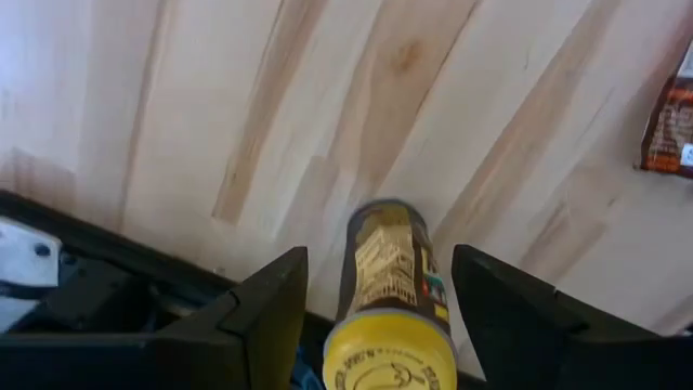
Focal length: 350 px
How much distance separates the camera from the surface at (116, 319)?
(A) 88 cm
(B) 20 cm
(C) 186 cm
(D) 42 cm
(B)
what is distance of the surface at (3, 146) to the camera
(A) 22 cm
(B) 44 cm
(A)
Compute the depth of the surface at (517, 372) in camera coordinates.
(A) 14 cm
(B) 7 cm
(B)
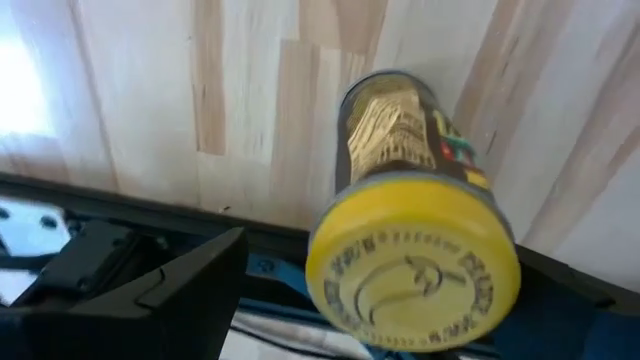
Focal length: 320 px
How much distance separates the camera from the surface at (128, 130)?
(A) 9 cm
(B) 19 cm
(B)
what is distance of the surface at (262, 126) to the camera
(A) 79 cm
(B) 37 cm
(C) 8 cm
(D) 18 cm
(D)
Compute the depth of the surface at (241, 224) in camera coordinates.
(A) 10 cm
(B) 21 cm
(B)
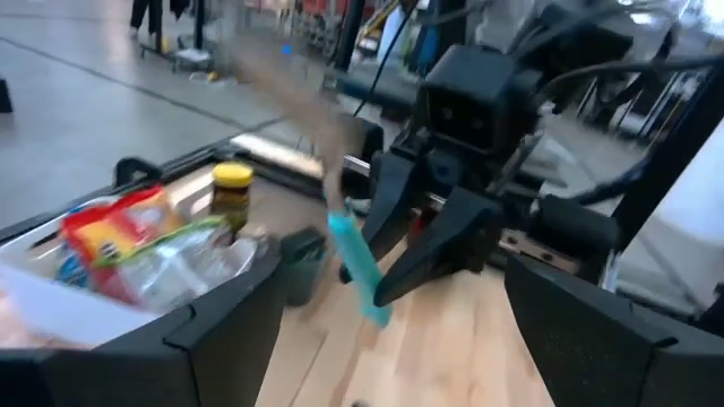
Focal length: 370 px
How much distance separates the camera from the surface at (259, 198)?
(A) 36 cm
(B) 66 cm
(B)
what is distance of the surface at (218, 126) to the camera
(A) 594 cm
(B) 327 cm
(B)
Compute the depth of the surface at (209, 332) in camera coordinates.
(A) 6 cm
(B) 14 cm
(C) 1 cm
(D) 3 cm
(A)
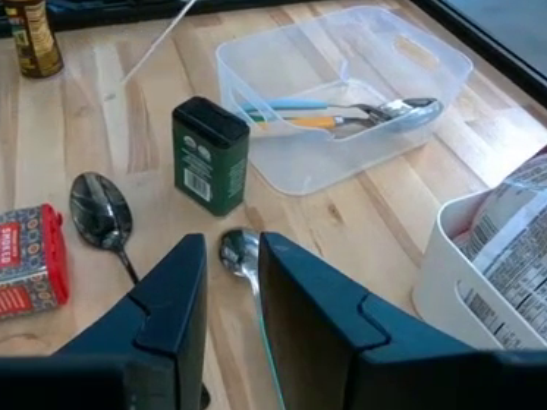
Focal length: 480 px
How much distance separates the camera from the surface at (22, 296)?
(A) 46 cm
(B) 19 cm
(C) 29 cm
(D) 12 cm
(C)
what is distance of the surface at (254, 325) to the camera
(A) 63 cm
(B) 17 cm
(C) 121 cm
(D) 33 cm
(D)
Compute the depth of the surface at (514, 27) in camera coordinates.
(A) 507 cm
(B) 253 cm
(B)
